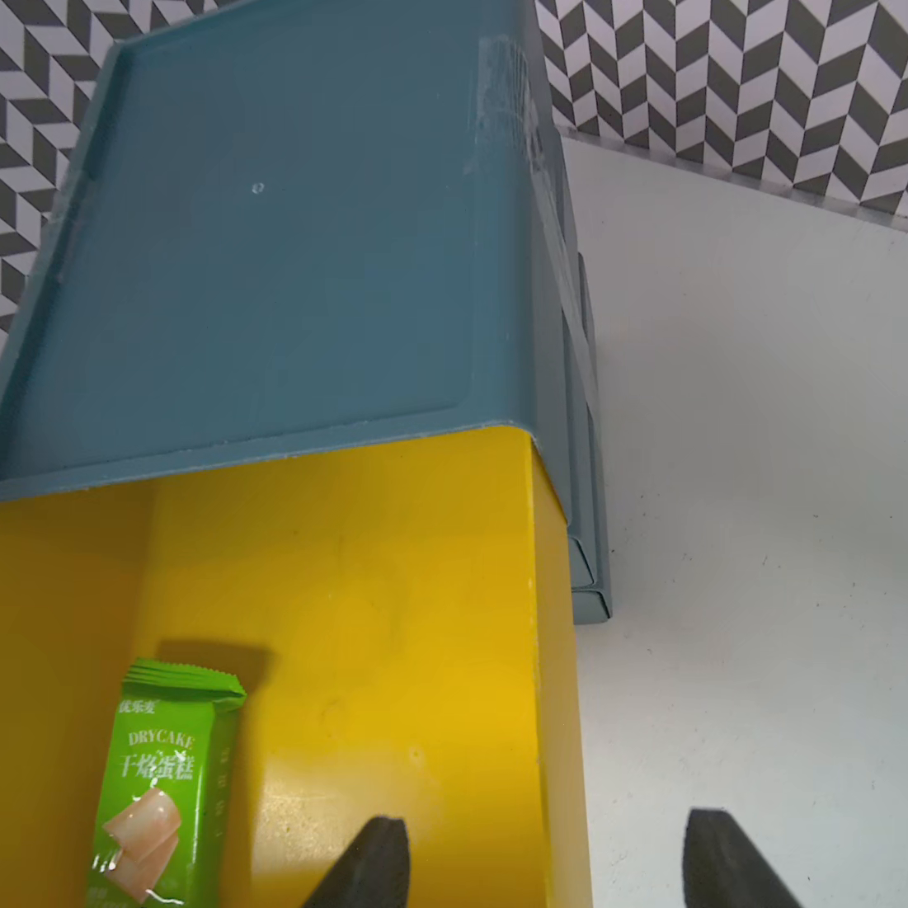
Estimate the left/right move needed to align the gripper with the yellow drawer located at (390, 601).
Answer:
1.5 in left.
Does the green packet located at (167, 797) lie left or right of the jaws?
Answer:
Left.
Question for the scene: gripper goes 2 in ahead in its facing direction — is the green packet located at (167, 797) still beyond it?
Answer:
Yes.
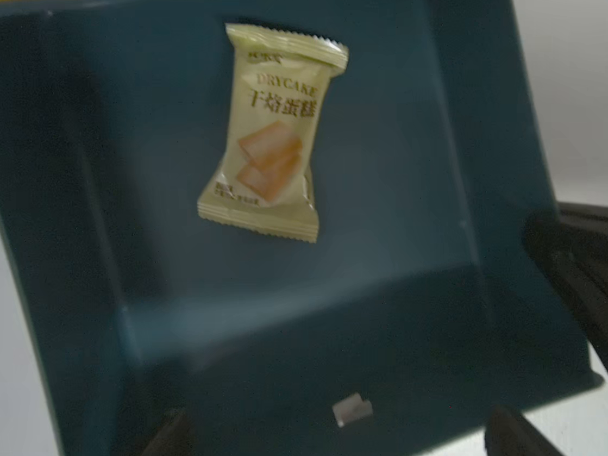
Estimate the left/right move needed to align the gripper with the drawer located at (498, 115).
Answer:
3.4 in right.
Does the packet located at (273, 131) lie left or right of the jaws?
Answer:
Left.
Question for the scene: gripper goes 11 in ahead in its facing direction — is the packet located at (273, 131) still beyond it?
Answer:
No.
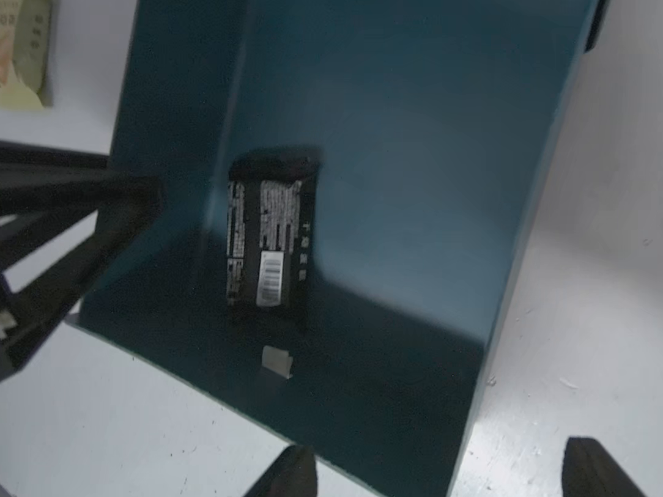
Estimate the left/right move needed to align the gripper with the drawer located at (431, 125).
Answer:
0.5 in right.
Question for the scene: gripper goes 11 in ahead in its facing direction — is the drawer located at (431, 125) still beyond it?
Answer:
No.
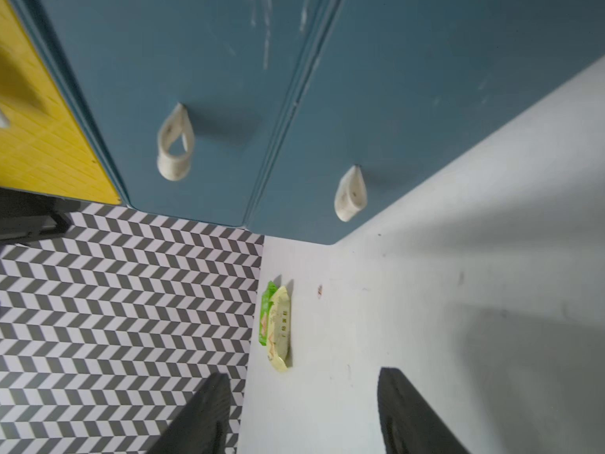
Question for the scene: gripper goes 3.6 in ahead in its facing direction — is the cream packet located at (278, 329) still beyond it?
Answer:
Yes.
